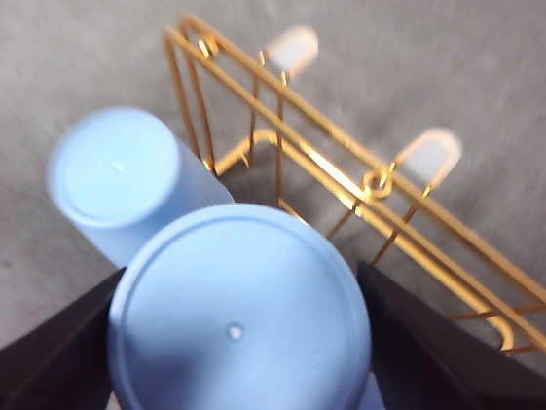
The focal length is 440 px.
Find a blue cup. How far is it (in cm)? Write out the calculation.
Pixel: (125, 178)
Edges: (80, 231), (178, 140)
Span in pixels = sqrt((178 - 80)^2 + (231 - 140)^2) = 134 px
Real span: about 5.5 cm
Distance from the camera = focal length * real span / span in pixels = 440 * 5.5 / 134 = 18.1 cm
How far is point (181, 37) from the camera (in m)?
0.208
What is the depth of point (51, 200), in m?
0.344
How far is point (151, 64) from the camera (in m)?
0.391
